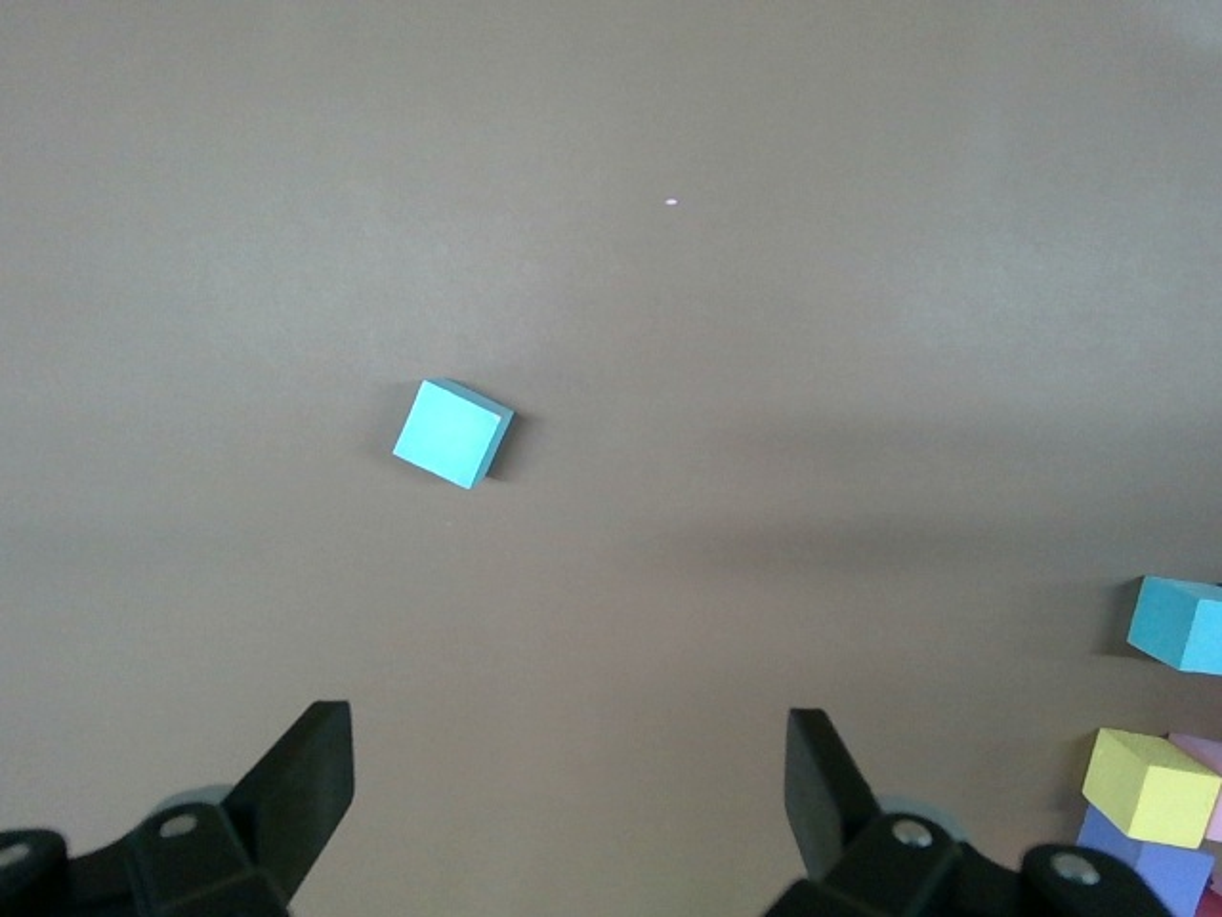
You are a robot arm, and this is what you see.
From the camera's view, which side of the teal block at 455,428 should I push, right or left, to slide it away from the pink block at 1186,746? right
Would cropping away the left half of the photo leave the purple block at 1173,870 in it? yes
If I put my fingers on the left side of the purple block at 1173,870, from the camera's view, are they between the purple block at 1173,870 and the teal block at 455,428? yes
